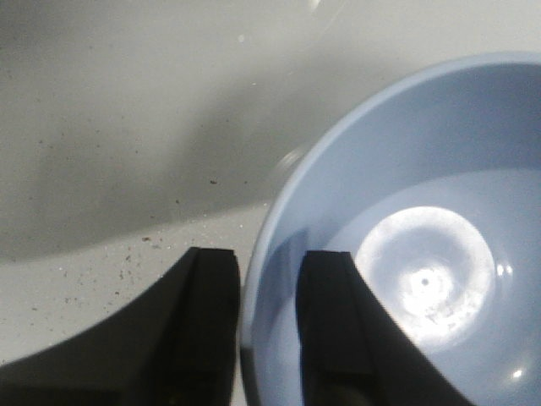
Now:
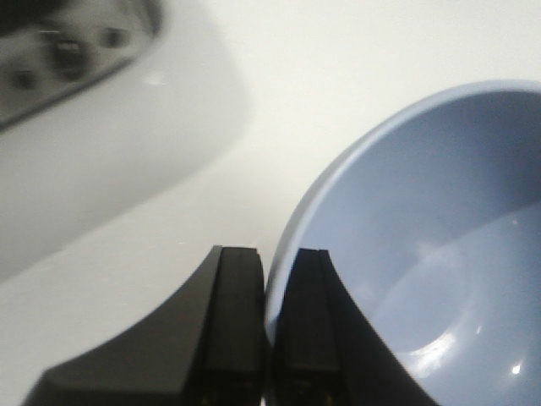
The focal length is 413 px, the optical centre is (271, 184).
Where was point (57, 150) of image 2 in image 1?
[207, 44]
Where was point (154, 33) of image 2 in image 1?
out of view
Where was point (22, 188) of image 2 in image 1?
[129, 94]
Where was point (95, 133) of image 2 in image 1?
[285, 33]
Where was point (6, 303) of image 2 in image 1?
[48, 295]
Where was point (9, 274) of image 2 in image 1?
[67, 246]
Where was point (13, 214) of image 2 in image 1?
[100, 137]
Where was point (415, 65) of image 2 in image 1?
out of view
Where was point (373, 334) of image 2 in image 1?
on the gripper
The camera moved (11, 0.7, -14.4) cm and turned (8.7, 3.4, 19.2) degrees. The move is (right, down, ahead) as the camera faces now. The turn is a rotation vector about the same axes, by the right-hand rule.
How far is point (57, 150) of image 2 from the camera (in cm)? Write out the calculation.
Same point in image 1: (207, 44)
Lens distortion: small
Without the rotation = (207, 44) rotated by (-8.7, -3.4, -19.2) degrees = (153, 140)
Disparity in x = 153 - 57 = 96 px
Pixels from centre = 153 - 271 = -118 px
Depth = (focal length * move right - pixels from centre * move ahead) / disparity = (413 * 11 - (-118) * (-14.4)) / 96 = (4543 - 1699.2) / 96 = 2843.8 / 96 = 29.6 cm
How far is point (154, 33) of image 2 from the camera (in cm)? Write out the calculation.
Same point in image 1: out of view, so can't triangulate
Depth by eye ~ 30.4 cm
